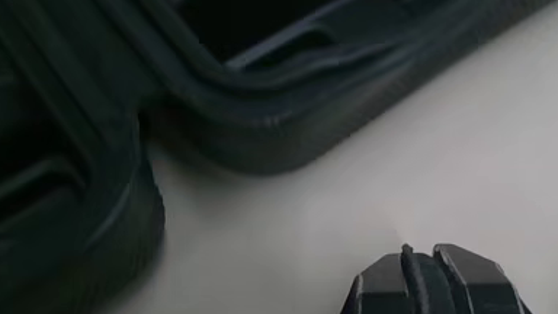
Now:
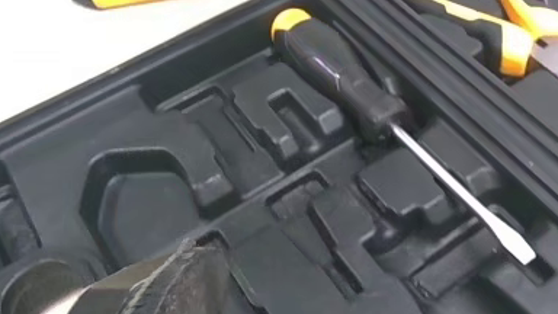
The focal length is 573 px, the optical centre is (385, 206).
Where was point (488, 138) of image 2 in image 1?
out of view
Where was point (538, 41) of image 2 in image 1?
out of view
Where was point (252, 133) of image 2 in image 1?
out of view
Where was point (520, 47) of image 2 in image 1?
out of view
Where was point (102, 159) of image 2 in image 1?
out of view
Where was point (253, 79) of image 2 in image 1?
out of view
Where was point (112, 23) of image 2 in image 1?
out of view
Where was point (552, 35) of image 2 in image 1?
out of view
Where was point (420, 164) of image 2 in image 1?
out of view
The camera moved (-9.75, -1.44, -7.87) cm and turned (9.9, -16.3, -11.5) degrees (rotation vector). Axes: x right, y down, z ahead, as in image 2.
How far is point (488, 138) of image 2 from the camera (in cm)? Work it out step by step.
Match in image 1: out of view, so can't triangulate
Depth ≈ 20.8 cm
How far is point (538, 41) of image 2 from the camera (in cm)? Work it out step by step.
Match in image 1: out of view, so can't triangulate
Depth ≈ 23.4 cm
